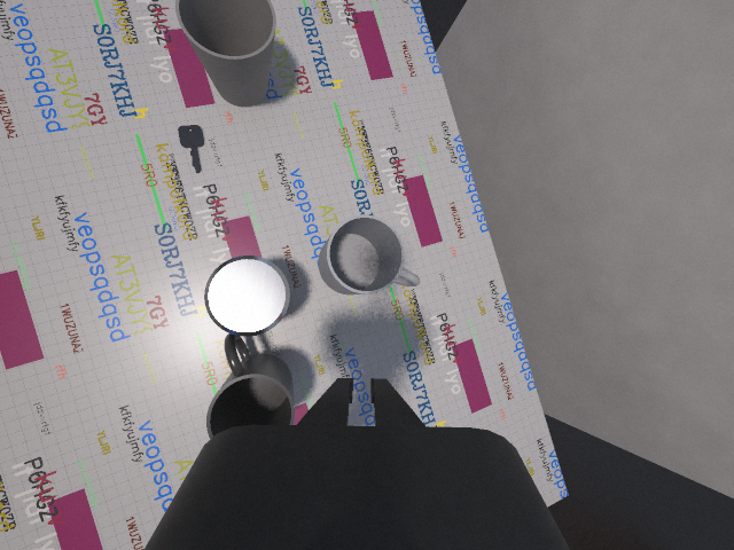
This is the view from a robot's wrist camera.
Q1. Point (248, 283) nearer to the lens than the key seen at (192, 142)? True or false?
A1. true

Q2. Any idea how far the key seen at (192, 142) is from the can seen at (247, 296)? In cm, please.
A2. 22.6 cm

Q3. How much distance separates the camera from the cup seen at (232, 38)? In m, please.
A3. 0.386 m

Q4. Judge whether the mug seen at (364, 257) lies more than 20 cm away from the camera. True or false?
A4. true

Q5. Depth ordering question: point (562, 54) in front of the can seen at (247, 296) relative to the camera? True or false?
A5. false

